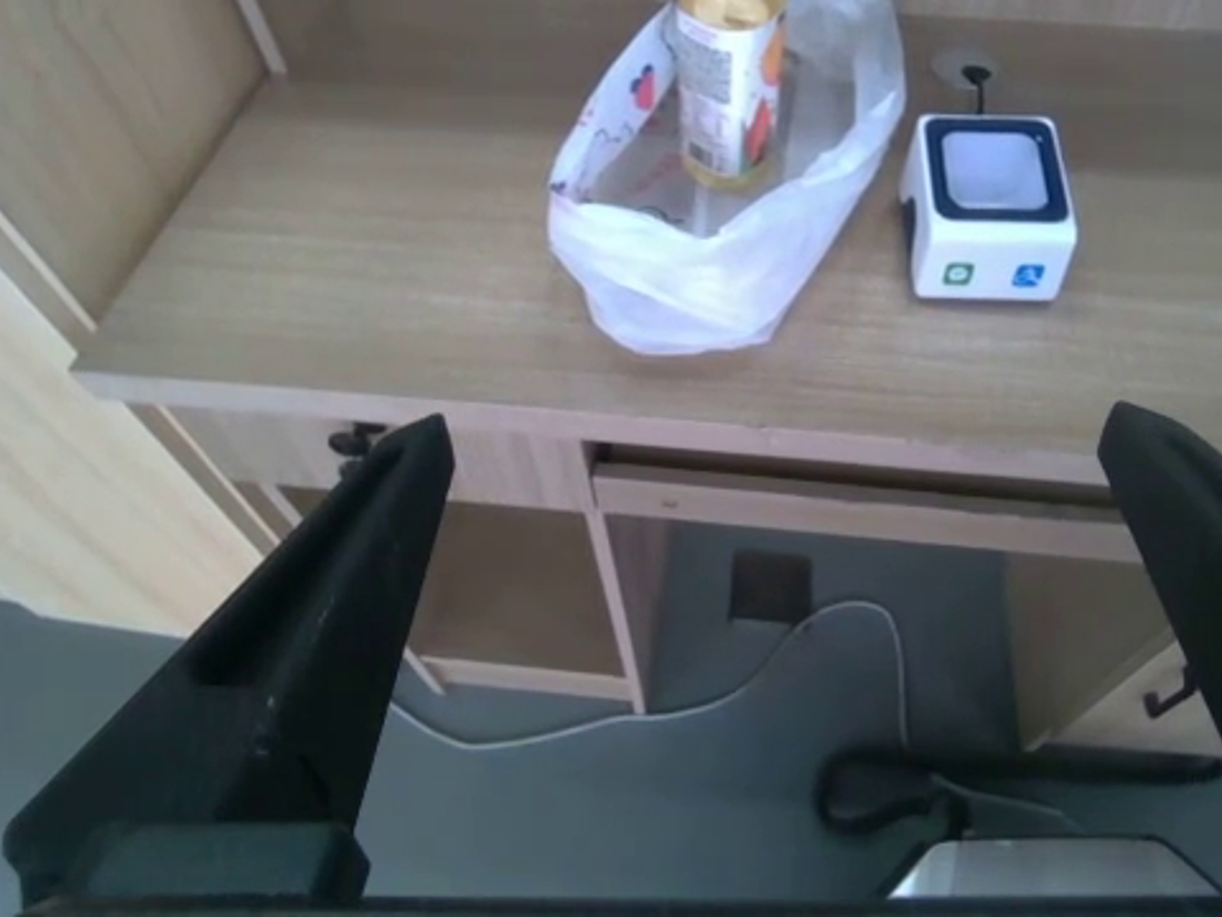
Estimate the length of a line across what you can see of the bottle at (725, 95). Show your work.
Physical size ≈ 6.9 cm
Endpoints: (681, 95), (780, 95)
Size in the image = 780 − 681 = 99 px
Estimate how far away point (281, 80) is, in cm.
71.2
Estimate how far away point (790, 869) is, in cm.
103.8
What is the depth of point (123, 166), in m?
0.596
